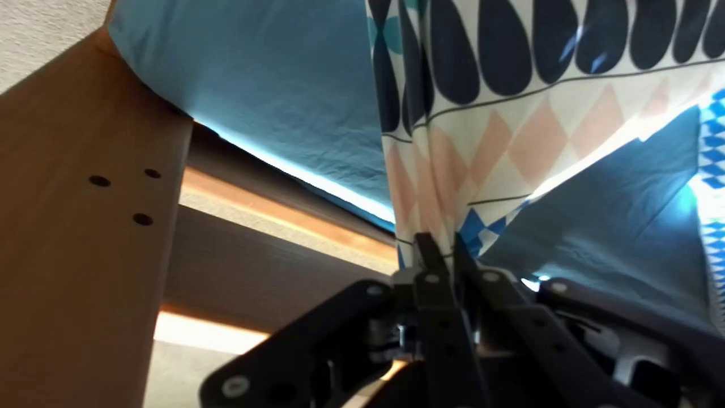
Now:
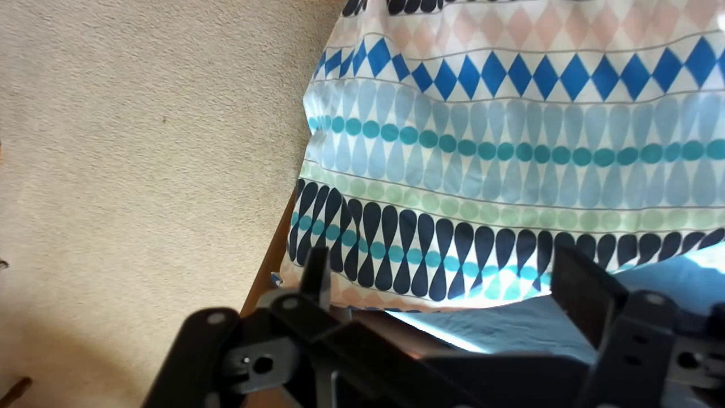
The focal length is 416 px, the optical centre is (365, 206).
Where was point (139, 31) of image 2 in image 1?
out of view
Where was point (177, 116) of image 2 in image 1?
out of view
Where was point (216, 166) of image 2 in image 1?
out of view
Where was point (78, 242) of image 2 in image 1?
out of view
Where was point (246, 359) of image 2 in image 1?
on the gripper
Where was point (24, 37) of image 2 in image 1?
out of view
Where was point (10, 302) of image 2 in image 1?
out of view
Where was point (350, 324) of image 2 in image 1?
on the gripper
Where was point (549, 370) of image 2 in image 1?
on the gripper
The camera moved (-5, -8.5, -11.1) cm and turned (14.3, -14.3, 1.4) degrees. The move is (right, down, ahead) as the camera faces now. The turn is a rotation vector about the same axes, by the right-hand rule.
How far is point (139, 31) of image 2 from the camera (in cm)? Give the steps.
In image 1: out of view, so can't triangulate
Estimated depth ≈ 93.2 cm
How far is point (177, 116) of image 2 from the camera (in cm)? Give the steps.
In image 1: out of view, so can't triangulate
Estimated depth ≈ 98.8 cm
